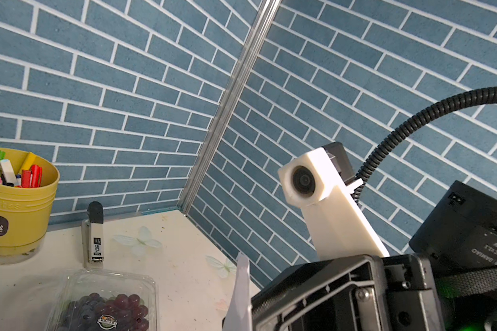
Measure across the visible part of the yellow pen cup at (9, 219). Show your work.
Physical size ≈ 18.5 cm
Edge pixels: (8, 263), (13, 149)
Apparent size = √((13 - 8)² + (263 - 149)²) = 114 px
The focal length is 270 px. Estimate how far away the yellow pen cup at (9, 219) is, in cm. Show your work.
Depth = focal length × physical size / apparent size = 270 × 18.5 / 114 = 43.8 cm
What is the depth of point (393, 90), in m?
0.609
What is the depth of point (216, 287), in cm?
67.3
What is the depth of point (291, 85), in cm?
72.7
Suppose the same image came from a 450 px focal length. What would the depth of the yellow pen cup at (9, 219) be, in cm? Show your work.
Depth = focal length × physical size / apparent size = 450 × 18.5 / 114 = 73.0 cm
